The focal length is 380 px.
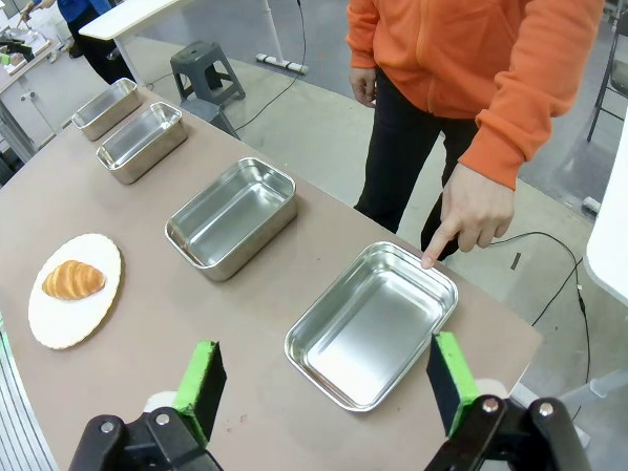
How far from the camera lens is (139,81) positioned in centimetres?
179.5

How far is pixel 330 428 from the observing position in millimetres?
386

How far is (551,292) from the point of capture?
4.204 ft

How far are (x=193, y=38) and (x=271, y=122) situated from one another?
1.826m

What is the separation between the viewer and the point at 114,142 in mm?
719

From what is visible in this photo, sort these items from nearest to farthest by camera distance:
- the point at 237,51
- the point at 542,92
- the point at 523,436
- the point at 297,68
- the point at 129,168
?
the point at 523,436 → the point at 542,92 → the point at 129,168 → the point at 297,68 → the point at 237,51

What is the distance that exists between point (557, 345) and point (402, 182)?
861mm

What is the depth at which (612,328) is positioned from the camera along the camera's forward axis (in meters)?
1.129

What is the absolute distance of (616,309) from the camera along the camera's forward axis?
45.85 inches

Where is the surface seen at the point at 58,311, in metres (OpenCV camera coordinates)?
(-0.437, 0.128, 0.536)

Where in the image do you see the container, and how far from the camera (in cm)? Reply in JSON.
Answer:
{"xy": [374, 323], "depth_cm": 45.0}

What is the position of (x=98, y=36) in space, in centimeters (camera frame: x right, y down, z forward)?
(-101.3, -95.1, 141.0)

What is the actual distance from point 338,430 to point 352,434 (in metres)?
0.016

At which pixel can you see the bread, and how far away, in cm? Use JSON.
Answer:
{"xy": [72, 280], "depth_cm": 52.3}

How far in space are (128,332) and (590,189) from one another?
76.44 inches

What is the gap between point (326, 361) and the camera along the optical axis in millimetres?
433

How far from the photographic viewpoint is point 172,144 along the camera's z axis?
707mm

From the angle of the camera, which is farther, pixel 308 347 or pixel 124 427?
pixel 308 347

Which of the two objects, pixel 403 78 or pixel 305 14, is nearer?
pixel 403 78
